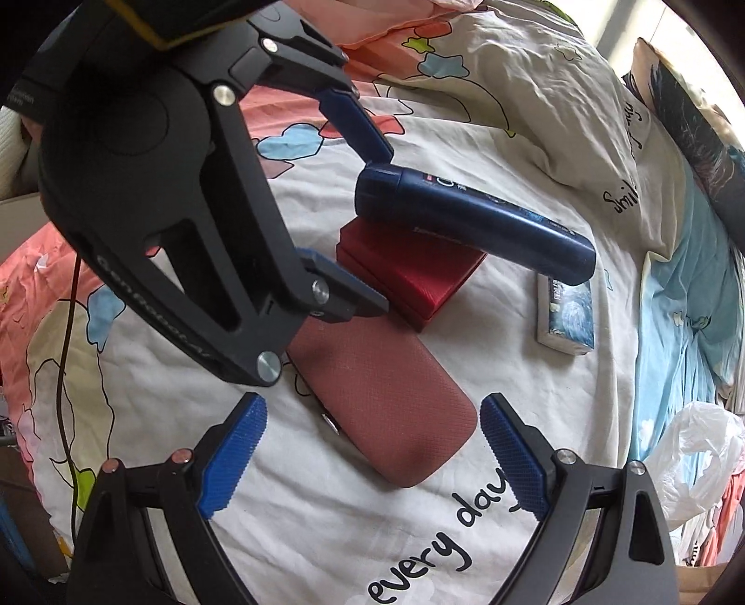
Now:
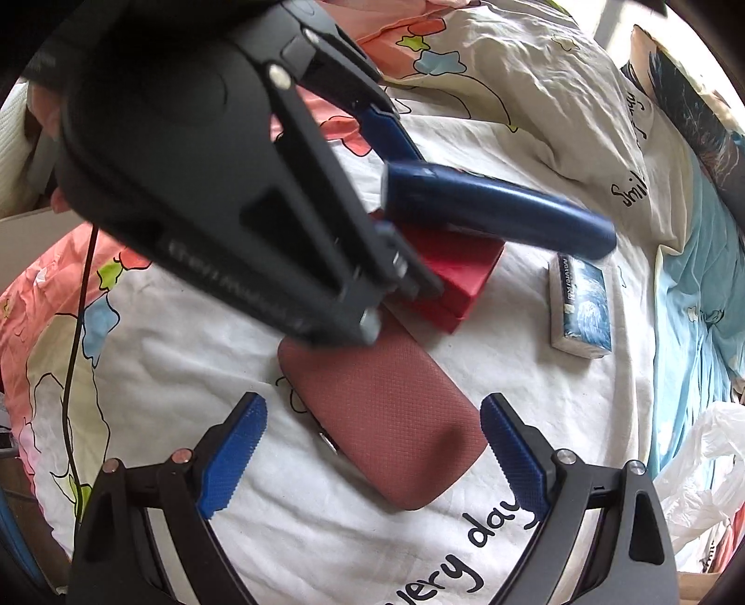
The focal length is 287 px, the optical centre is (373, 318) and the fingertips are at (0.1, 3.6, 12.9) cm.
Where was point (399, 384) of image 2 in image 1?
[395, 370]
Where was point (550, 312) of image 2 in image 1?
[537, 309]
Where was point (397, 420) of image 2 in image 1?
[393, 403]
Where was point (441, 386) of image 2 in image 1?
[433, 373]
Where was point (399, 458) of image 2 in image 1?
[395, 439]
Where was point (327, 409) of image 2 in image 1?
[329, 392]
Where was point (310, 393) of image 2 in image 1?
[314, 377]
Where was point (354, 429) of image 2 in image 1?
[354, 411]
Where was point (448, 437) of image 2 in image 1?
[439, 420]
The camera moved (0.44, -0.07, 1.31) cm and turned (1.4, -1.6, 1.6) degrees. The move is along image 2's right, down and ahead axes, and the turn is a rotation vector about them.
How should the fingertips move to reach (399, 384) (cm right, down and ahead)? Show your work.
Same point in image 1: (395, 370)
Lens distortion: small
With the camera's turn undone = (395, 370) rotated by (-1.4, 1.6, -1.6) degrees = (405, 377)
Disparity in y = 377 - 384 = -7 px, too small to triangulate
Estimated depth: about 12.9 cm
Right of the camera = (x - centre x) * depth / focal length = (399 - 373) * 12.9 / 287 = 1.2 cm
Down from the camera = (y - centre y) * depth / focal length = (384 - 318) * 12.9 / 287 = 3.0 cm
Offset = (right, down, depth) - fingertips = (1.2, 3.0, 12.9) - (0.1, 3.6, 12.9) = (1.1, -0.6, 0.0) cm
Would closing now pinch that exact spot? yes
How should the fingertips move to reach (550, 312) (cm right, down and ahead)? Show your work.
Same point in image 1: (537, 309)
Lens distortion: too large to triangulate
Estimated depth: about 16.1 cm
Right of the camera: about 11.6 cm
Down from the camera: about -0.4 cm
Offset = (right, down, depth) - fingertips = (11.6, -0.4, 16.1) - (0.1, 3.6, 12.9) = (11.5, -4.0, 3.2) cm
Would closing now pinch that exact spot? no
